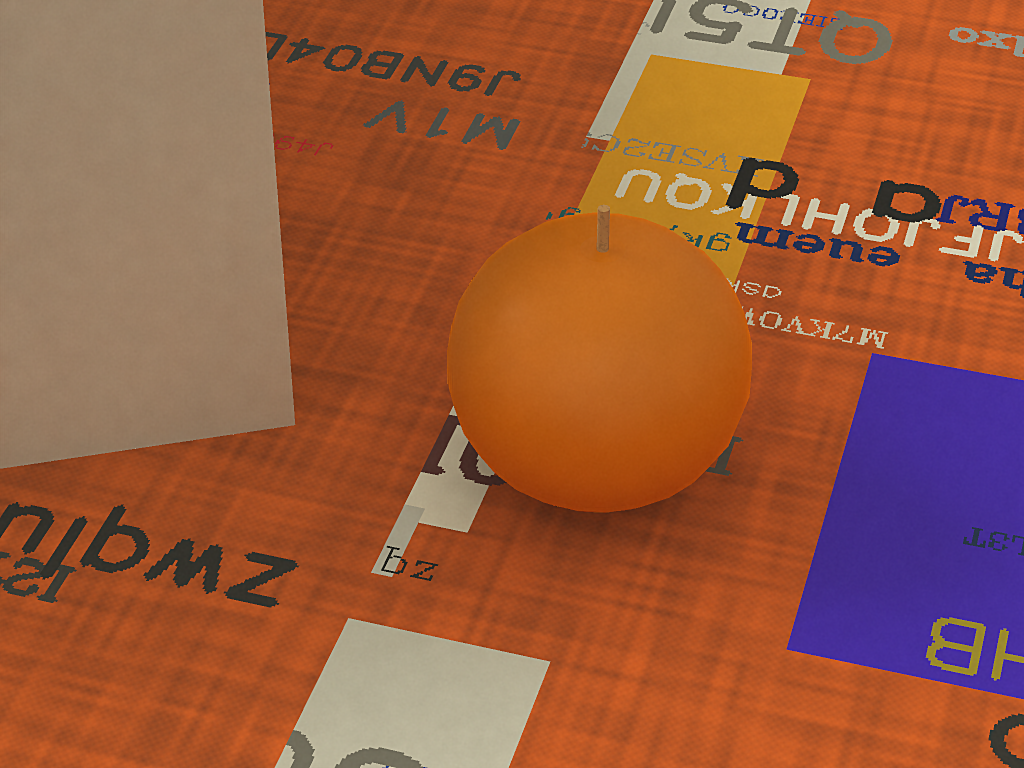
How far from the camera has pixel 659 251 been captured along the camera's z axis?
48.6cm

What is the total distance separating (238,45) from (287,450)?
0.100 meters

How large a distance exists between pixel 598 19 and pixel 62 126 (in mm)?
235

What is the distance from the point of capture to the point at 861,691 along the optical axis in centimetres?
47.1

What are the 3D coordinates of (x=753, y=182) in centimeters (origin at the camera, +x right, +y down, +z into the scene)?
(6.2, -5.2, 60.8)

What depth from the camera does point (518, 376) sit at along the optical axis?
47.6 cm

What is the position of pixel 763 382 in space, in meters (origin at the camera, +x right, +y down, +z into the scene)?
(0.058, 0.000, 0.545)

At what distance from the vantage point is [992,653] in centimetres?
47.9

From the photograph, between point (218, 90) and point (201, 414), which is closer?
point (218, 90)

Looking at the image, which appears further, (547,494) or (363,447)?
(363,447)

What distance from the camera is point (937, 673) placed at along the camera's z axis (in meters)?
0.474

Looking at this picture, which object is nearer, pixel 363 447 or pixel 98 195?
pixel 98 195

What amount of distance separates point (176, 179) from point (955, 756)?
0.636ft

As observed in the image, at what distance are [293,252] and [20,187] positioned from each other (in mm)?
116

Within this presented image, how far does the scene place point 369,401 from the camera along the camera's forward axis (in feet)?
1.771

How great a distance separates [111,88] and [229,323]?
0.213 feet

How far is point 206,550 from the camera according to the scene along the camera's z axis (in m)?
0.502

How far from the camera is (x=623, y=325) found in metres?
0.473

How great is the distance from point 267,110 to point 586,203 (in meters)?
0.139

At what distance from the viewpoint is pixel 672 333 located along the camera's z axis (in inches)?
18.71

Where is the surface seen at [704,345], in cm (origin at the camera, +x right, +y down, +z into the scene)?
(3.9, -0.8, 47.8)
